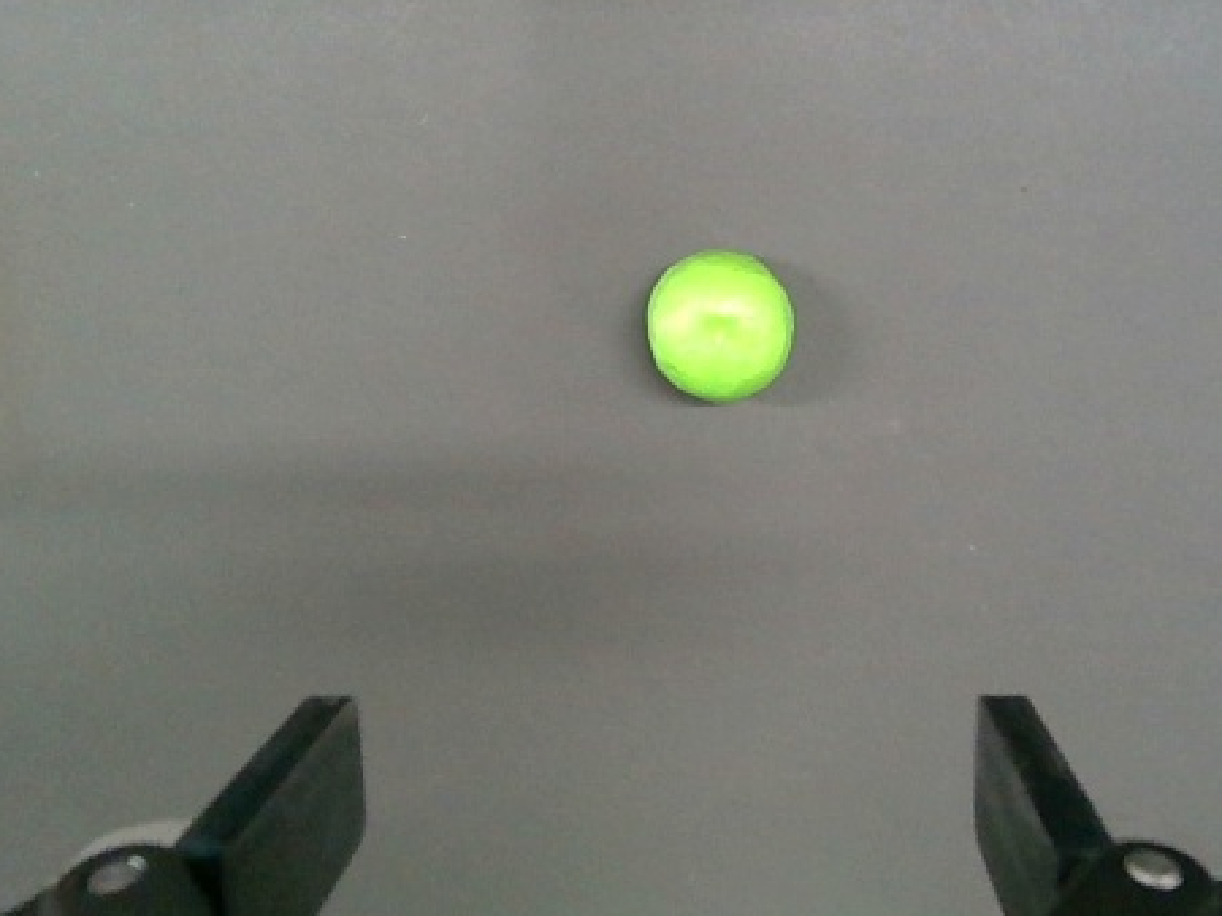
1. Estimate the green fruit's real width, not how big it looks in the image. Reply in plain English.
Something like 2.9 inches.
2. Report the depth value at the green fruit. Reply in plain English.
The green fruit sits about 20.4 inches away.
